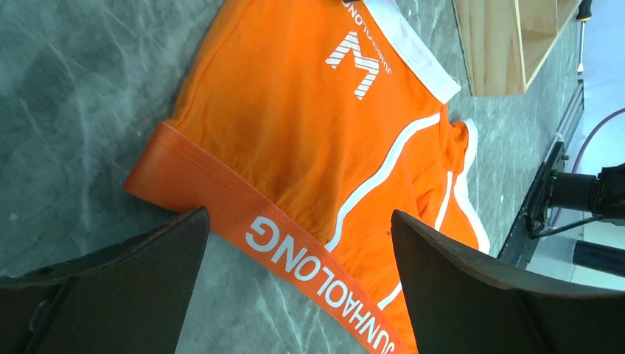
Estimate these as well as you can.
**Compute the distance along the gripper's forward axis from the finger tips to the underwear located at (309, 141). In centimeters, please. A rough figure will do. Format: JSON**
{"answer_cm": 5}

